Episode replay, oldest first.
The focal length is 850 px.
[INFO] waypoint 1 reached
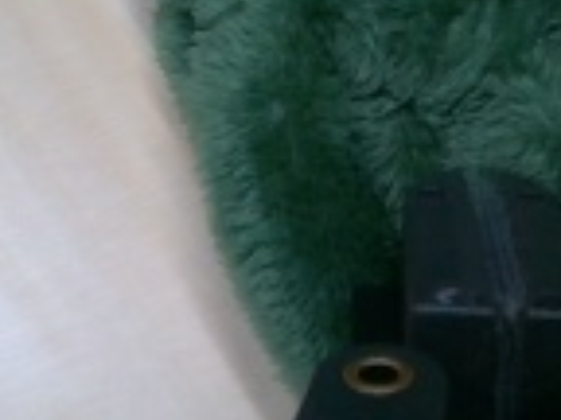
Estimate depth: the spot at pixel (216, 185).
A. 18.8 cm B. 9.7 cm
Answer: B. 9.7 cm
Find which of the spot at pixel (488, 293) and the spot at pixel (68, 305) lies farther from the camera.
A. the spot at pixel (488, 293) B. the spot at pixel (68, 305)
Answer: B. the spot at pixel (68, 305)
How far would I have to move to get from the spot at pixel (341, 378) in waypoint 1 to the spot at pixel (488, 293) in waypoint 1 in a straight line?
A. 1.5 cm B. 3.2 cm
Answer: A. 1.5 cm
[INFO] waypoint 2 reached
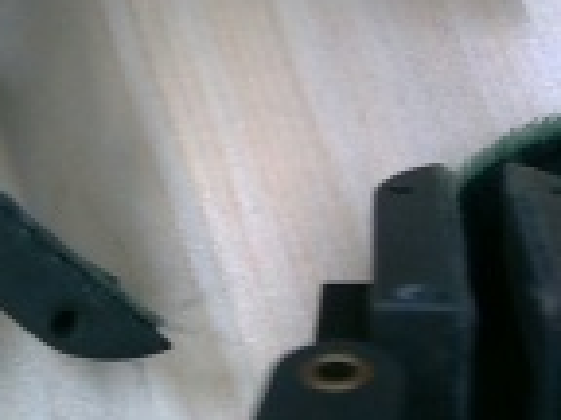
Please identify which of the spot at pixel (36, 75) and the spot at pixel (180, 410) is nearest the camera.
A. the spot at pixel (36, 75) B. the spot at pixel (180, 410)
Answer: B. the spot at pixel (180, 410)
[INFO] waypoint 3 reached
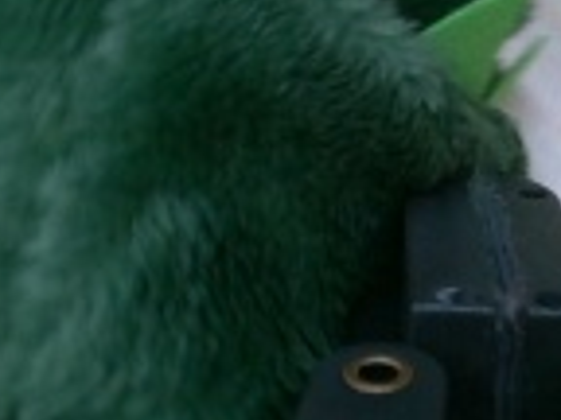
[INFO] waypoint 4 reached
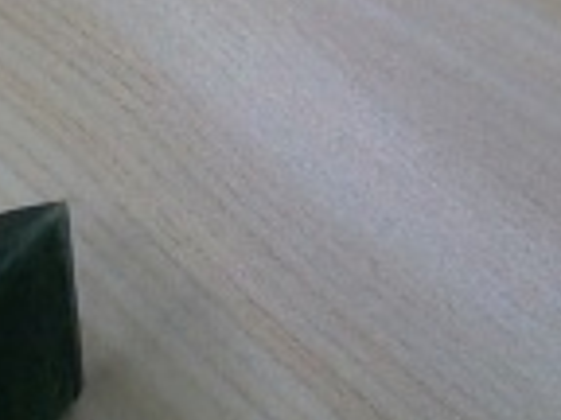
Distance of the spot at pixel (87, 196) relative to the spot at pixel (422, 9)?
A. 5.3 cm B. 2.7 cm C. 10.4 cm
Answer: A. 5.3 cm
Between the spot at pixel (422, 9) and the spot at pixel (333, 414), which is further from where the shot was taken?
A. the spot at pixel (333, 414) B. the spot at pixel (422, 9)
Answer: B. the spot at pixel (422, 9)
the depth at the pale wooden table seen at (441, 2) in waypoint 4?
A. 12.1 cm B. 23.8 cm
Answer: A. 12.1 cm
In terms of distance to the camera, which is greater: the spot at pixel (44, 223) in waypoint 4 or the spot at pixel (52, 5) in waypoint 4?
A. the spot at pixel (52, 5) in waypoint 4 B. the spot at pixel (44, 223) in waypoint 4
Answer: A. the spot at pixel (52, 5) in waypoint 4
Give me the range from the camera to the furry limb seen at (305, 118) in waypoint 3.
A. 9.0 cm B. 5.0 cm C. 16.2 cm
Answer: A. 9.0 cm
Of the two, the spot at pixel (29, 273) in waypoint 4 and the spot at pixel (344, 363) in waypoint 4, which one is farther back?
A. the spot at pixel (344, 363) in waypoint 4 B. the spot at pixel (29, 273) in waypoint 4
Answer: A. the spot at pixel (344, 363) in waypoint 4
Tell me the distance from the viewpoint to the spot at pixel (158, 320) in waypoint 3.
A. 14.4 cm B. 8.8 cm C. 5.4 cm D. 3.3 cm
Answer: B. 8.8 cm
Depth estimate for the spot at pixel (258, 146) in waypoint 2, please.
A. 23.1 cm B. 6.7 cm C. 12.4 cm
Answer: C. 12.4 cm
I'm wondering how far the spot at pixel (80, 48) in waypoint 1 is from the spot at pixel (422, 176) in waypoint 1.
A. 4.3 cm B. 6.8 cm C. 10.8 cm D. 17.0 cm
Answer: B. 6.8 cm
